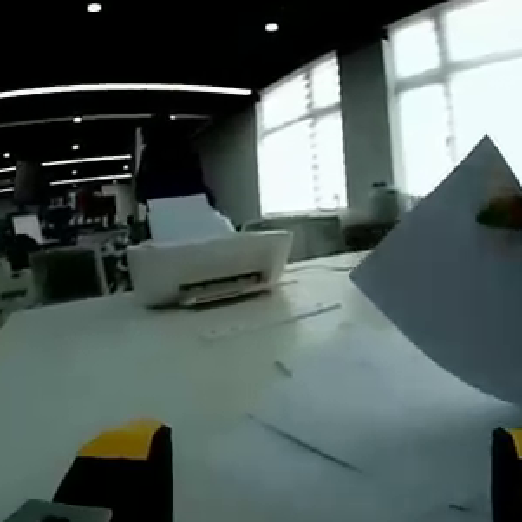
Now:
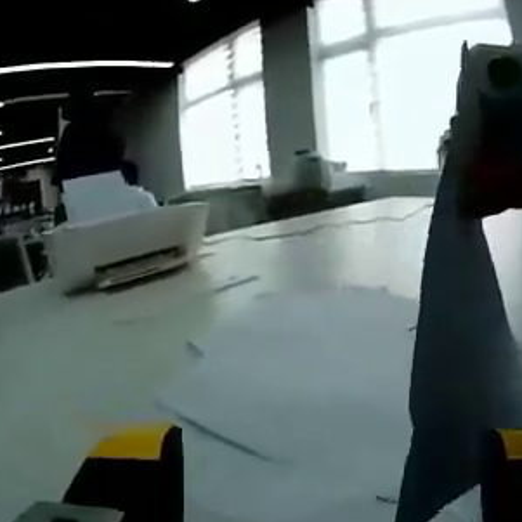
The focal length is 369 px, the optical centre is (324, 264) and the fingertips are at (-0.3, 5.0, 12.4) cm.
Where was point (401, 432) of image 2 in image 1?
[476, 449]
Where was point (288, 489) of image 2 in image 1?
[371, 496]
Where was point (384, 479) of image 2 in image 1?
[457, 489]
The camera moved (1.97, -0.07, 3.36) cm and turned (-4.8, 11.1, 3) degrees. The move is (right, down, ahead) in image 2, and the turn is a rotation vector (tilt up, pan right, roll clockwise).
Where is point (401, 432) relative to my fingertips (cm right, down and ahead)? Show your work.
In image 1: (476, 449)
Lens distortion: too large to triangulate
Depth by eye ≈ 25.0 cm
Right of the camera ≈ 5.7 cm
Down from the camera ≈ 12.5 cm
Offset = (right, down, depth) - fingertips = (5.7, 12.5, 25.0) - (-0.3, 5.0, 12.4) = (6.0, 7.5, 12.6) cm
Is that point where the fingertips would close? no
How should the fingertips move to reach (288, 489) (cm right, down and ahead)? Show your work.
In image 1: (371, 496)
Lens distortion: too large to triangulate
Depth by eye ≈ 20.3 cm
Right of the camera ≈ -2.3 cm
Down from the camera ≈ 14.4 cm
Offset = (right, down, depth) - fingertips = (-2.3, 14.4, 20.3) - (-0.3, 5.0, 12.4) = (-2.0, 9.4, 7.9) cm
Is that point where the fingertips would close? no
